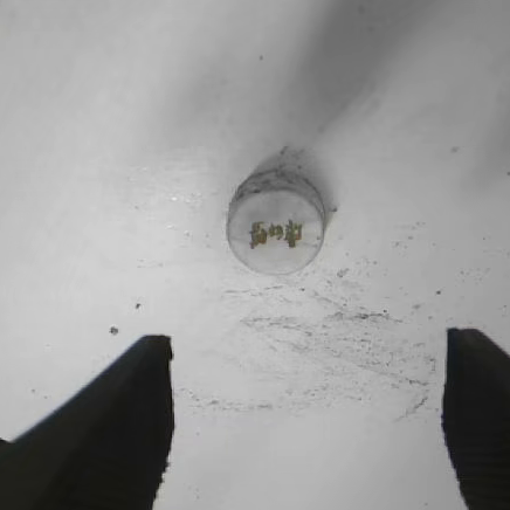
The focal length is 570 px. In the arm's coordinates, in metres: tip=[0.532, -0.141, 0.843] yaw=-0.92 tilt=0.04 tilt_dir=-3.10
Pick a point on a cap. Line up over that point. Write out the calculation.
Cap: pixel (276, 224)
Going straight down, the gripper lands at: (312, 257)
Error right in the picture ≈ -0.011 m
Error up in the picture ≈ 0.011 m
Picture right, in the arm's axes = (cos(yaw), sin(yaw)) = (cos(-0.92), sin(-0.92)) = (0.606, -0.796)
Picture up, in the arm's axes = (-sin(yaw), cos(yaw)) = (0.796, 0.606)
Move = error right × picture right + error up × picture up = -0.011 × (0.606, -0.796) + 0.011 × (0.796, 0.606) = (0.002, 0.015) m
Goal = tip + move = (0.532, -0.141) + (0.002, 0.015) = (0.534, -0.126) m
Length of the move = √(0.002² + 0.015²) = 0.015 m
Lined up to begin with (within 0.02 m)? 0.015 < 0.02, so yes
